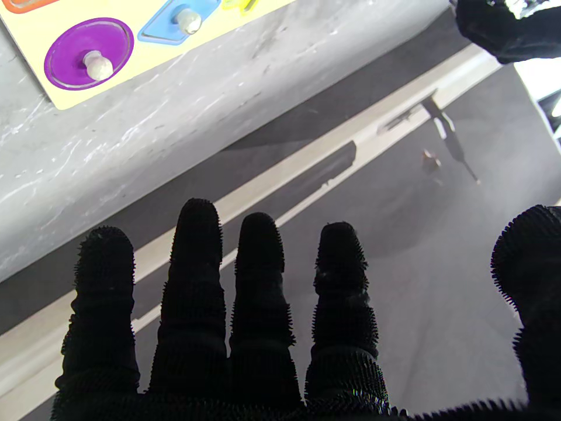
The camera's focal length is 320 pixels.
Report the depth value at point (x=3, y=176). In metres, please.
0.20 metres

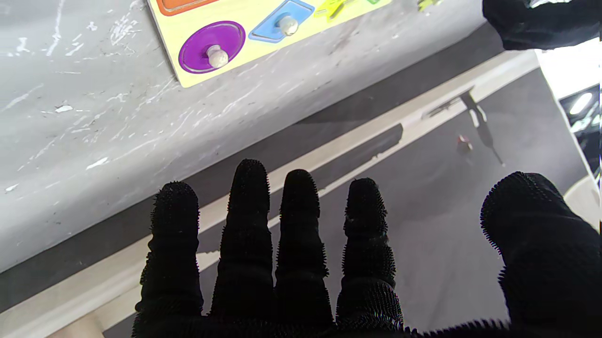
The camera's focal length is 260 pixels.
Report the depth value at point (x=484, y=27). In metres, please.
0.82 metres

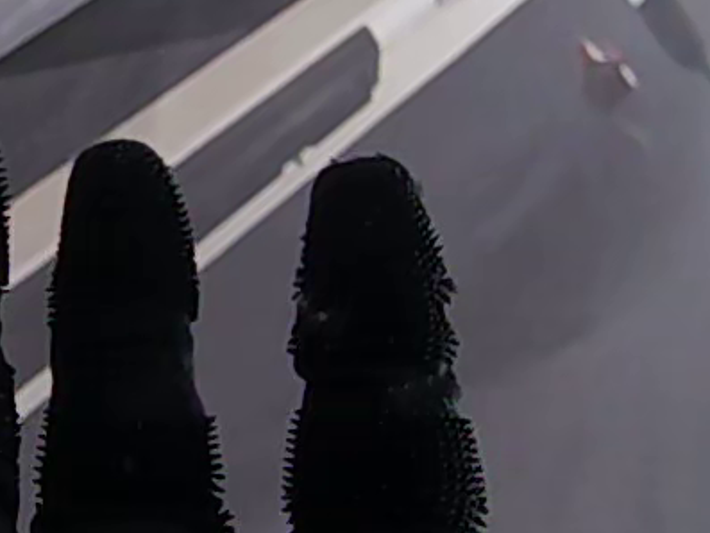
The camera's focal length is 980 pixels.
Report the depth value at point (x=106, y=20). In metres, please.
0.57 metres

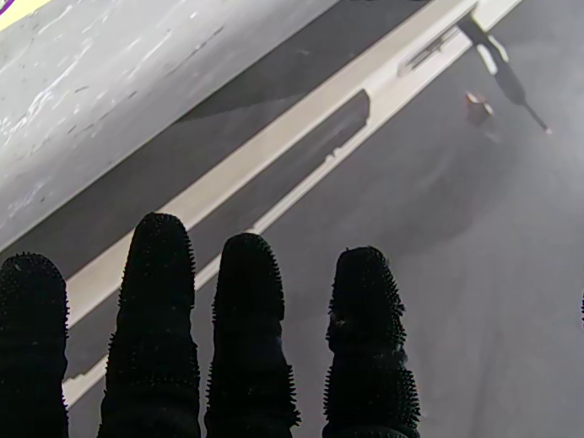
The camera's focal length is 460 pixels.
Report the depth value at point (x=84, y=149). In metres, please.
0.40 metres

